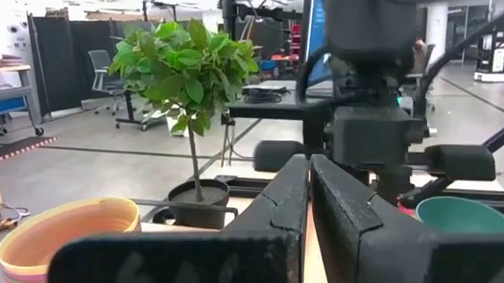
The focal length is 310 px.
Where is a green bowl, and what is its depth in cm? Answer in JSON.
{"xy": [451, 214], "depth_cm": 59.7}
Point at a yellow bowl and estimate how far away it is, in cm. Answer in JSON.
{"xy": [82, 219], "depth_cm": 35.6}
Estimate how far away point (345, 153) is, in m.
0.212
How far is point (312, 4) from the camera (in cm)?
95.4
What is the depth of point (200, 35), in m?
0.455
